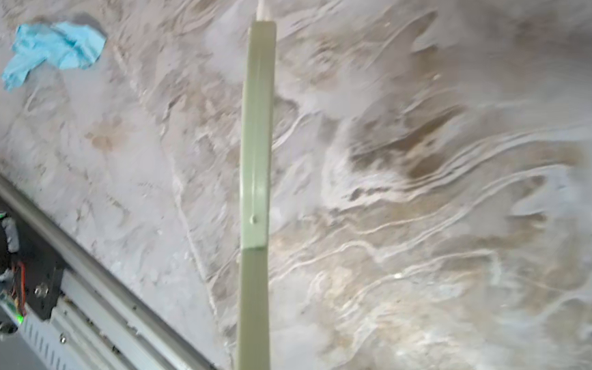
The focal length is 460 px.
Prompt: I'd like the distance from the camera to the point at (158, 111). Tell me briefly.
Response: The depth is 36.2cm.

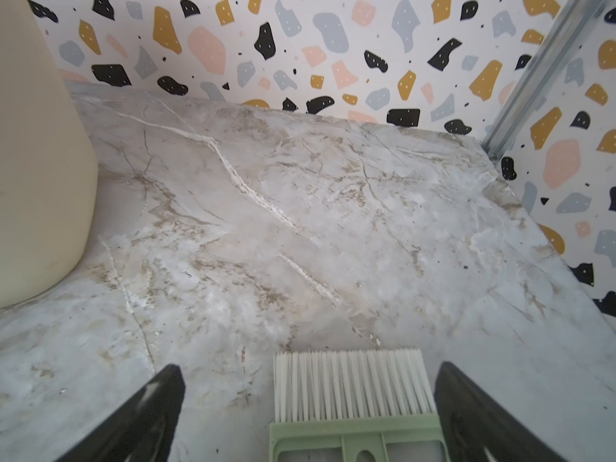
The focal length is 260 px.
Prompt: I'd like the distance from the camera to the point at (161, 207). Tell me briefly.
Response: The depth is 25.8cm.

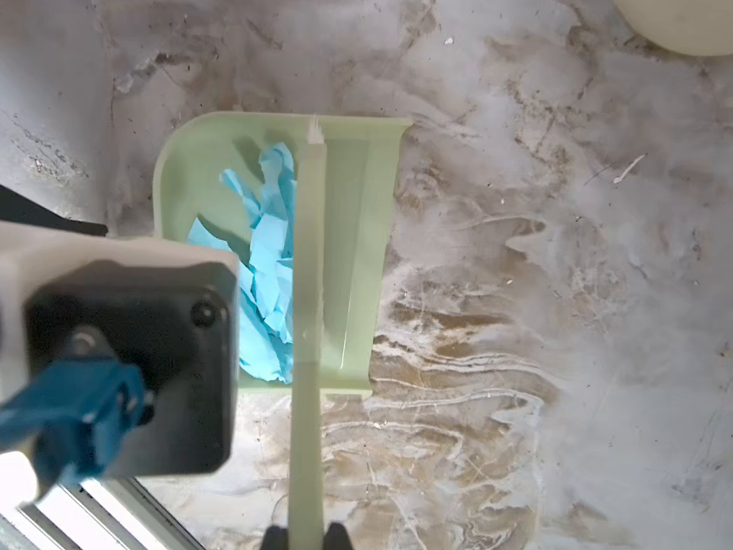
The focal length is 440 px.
Prompt: I'd like the distance from the camera to the point at (493, 155). Tell me briefly.
Response: The depth is 23.4cm.

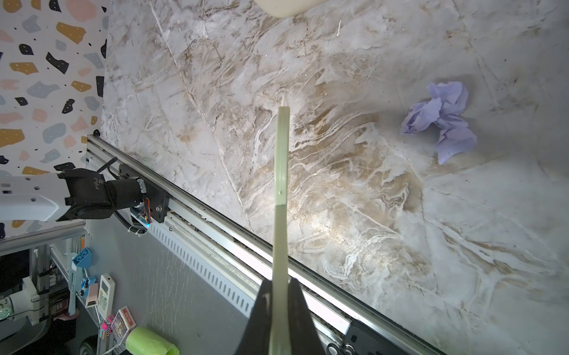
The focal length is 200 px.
Prompt: I'd like the distance from the camera to the point at (193, 262). Tell me briefly.
Response: The depth is 42.0cm.

